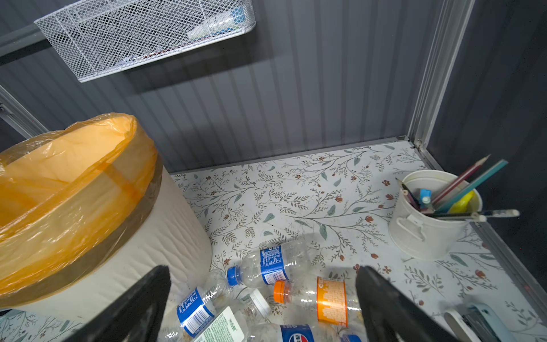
- distance from camera to the point at 112,28: 37.0 cm
- 3D distance between the point at 112,28 and the point at 100,67: 7.5 cm
- distance from camera to the point at 188,297: 33.6 cm
- lens-to-point at 100,67 distance: 39.0 cm
- depth separation the point at 93,313 to the point at 354,171: 24.0 cm
- Euclidean the point at 187,108–the point at 354,171: 50.5 cm
